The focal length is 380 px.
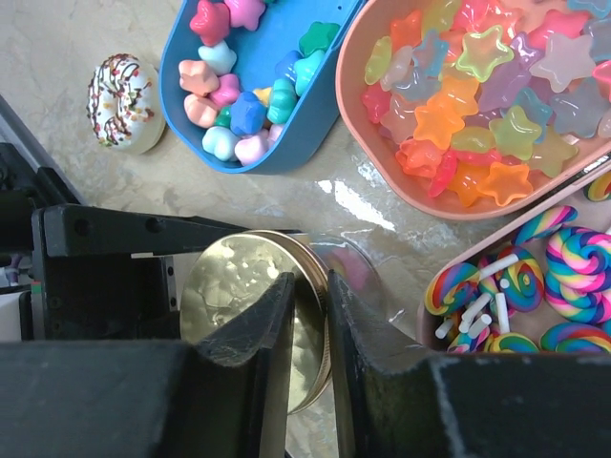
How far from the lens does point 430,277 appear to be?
188mm

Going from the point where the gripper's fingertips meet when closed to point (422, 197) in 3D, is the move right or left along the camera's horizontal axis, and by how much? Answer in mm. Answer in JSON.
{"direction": "right", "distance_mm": 47}

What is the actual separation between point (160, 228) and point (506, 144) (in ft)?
0.523

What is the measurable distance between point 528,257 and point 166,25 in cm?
28.0

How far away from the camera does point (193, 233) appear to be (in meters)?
0.193

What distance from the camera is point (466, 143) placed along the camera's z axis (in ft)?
0.507

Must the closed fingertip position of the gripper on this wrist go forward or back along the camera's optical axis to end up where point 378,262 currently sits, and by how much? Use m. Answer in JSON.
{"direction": "forward", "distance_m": 0.052}

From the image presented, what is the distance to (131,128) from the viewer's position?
0.842 feet

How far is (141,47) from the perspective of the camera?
0.942 ft

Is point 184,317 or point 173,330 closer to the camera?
point 184,317

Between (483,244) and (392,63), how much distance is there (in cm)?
9.2

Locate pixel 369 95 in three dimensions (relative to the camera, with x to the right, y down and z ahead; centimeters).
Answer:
(2.6, -6.5, 17.4)

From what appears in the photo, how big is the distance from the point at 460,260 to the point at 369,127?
0.245 ft

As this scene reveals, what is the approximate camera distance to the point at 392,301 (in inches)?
7.83

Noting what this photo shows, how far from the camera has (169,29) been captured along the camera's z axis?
10.64 inches

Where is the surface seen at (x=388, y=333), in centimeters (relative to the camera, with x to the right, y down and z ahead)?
(1.8, 2.3, 8.8)

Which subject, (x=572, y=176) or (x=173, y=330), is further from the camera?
(x=173, y=330)

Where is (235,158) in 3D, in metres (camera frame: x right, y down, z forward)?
(-0.043, -0.042, 0.209)

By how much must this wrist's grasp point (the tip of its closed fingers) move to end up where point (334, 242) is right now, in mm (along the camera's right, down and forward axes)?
(13, -13, 59)

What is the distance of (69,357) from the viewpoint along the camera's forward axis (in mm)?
33

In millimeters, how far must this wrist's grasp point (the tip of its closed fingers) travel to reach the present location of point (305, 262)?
7

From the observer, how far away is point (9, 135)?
1.353 ft

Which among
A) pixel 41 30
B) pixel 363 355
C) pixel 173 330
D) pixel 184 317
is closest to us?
pixel 363 355

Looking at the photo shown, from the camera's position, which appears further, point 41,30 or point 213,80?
point 41,30

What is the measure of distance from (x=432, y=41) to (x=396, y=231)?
0.292ft

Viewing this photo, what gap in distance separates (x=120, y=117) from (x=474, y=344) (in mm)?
254

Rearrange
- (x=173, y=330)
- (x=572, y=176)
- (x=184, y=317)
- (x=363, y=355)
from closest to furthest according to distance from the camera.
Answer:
(x=363, y=355) < (x=572, y=176) < (x=184, y=317) < (x=173, y=330)
